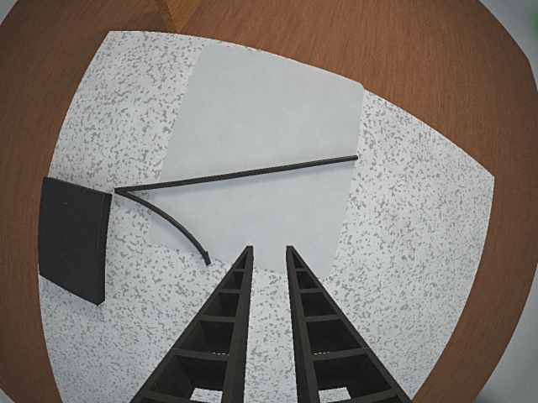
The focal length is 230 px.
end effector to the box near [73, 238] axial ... 9.9 cm
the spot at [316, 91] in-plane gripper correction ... 6.6 cm right and 11.1 cm up
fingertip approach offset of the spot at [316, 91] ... 22.1 cm
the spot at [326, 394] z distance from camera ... 29.8 cm
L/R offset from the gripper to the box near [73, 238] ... 27.5 cm left
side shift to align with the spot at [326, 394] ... 10.4 cm right
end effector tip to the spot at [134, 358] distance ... 35.3 cm
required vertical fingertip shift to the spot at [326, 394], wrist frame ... 36.6 cm down
